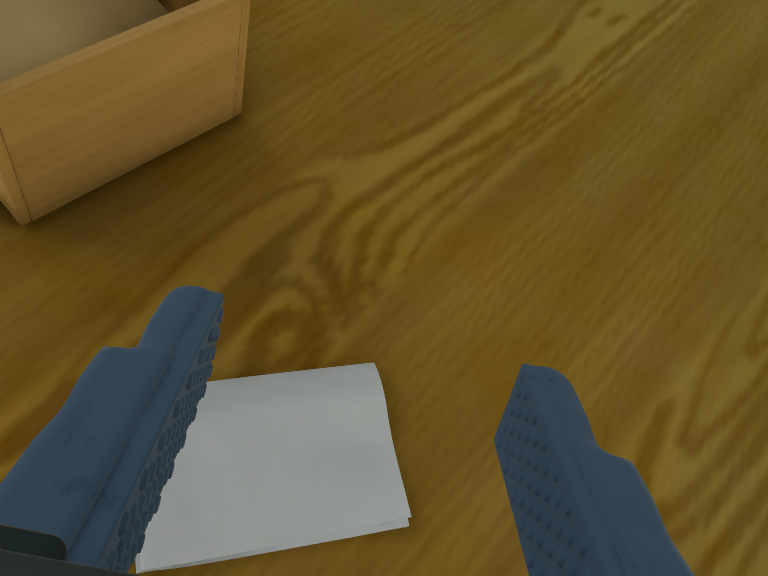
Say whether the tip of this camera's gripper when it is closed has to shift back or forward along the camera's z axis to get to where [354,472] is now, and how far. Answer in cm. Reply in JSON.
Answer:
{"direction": "forward", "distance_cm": 14.5}

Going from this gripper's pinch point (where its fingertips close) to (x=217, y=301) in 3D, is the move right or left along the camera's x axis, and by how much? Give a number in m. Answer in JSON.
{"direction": "left", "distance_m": 0.028}

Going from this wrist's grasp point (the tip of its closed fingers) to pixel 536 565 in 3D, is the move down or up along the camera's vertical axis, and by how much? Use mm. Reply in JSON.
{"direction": "down", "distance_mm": 28}

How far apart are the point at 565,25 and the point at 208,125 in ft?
0.796

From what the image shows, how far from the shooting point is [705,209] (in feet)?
1.363

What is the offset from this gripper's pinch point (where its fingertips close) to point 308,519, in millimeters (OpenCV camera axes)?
(-26, 73, 133)

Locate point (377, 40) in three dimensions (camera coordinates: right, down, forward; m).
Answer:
(-0.004, -0.142, 0.420)

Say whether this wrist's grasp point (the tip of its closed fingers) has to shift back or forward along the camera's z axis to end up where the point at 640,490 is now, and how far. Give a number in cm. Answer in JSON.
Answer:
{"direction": "back", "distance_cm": 3.5}

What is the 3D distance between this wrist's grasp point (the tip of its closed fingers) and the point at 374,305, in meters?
0.186

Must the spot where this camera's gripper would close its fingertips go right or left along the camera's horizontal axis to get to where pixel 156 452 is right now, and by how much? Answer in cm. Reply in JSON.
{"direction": "left", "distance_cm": 2.8}

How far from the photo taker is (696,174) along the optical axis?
0.427 meters

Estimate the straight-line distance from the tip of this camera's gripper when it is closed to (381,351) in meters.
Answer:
0.176

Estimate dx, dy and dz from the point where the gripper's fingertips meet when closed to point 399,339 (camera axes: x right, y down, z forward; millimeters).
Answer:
(11, 7, 181)

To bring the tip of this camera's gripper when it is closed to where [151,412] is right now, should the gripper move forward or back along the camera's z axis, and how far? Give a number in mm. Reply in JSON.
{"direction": "back", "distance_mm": 48}

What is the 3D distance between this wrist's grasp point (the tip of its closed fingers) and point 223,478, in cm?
15.3

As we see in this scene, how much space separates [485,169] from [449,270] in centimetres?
6.9

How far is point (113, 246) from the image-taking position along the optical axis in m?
0.322

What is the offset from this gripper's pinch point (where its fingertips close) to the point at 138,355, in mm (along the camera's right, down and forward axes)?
(-34, -6, -38)

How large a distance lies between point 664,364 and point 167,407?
305mm

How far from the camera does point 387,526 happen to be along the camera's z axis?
290 millimetres
